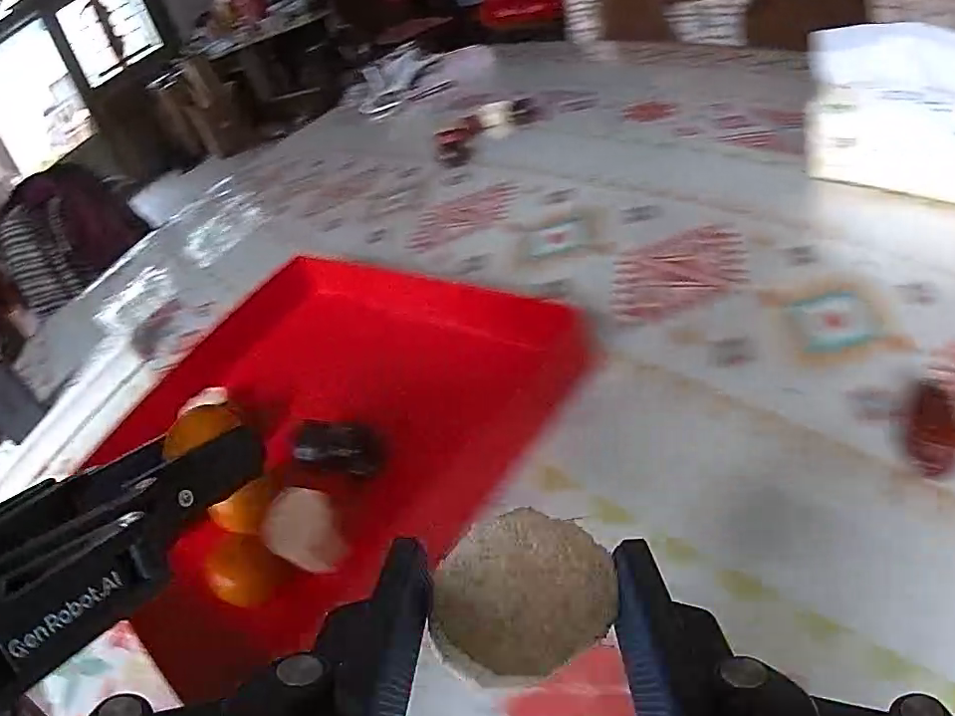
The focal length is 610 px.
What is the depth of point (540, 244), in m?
0.37
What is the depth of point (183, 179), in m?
3.67
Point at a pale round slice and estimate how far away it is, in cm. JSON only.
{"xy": [525, 592], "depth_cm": 10.3}
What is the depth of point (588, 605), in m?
0.10
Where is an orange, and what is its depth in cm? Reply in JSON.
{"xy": [243, 574], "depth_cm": 22.3}
